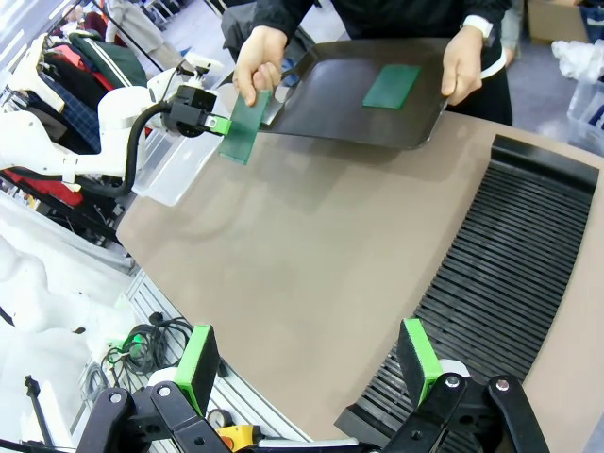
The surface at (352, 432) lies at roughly 37.9cm from the camera.
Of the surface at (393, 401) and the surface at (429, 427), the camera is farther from the surface at (393, 401).
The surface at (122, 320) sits 90.0cm from the camera.
